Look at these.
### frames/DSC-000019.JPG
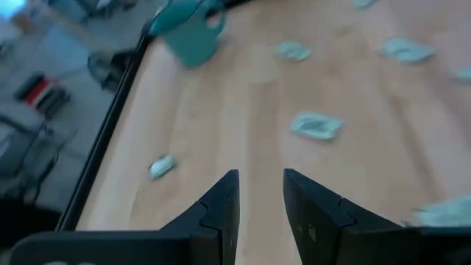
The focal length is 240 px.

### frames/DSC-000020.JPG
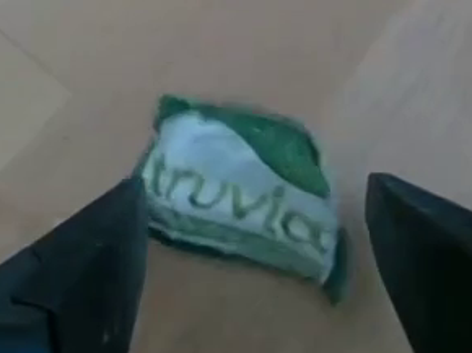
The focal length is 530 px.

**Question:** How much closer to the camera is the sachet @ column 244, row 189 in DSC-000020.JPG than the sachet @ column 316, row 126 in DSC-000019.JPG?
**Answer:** 213 mm

